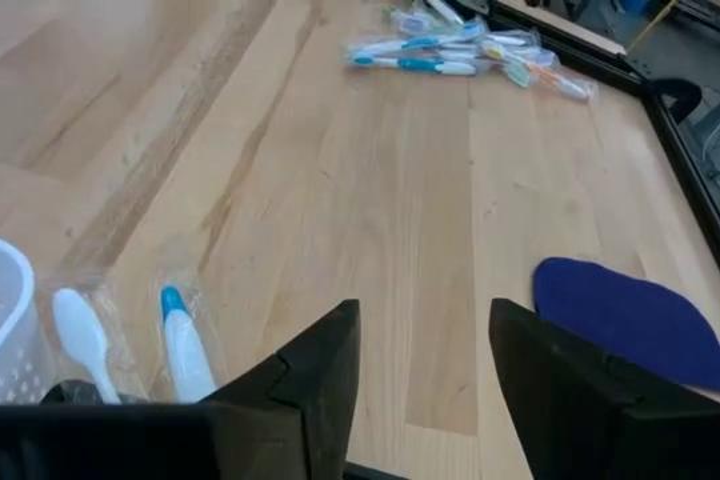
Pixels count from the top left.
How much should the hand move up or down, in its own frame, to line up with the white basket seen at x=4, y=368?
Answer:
The gripper should go 3.2 centimetres down.
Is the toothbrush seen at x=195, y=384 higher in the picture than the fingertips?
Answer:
Nope.
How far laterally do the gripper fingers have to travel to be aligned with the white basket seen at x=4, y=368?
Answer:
13.4 centimetres to the left, more or less.
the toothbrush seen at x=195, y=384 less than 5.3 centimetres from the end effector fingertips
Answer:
Nope
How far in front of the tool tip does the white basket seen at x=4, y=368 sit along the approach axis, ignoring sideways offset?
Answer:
Estimated 2.0 centimetres.
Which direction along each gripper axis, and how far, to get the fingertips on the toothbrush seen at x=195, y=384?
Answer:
Shift 8.4 centimetres to the left, 5.6 centimetres down and 4.2 centimetres forward.
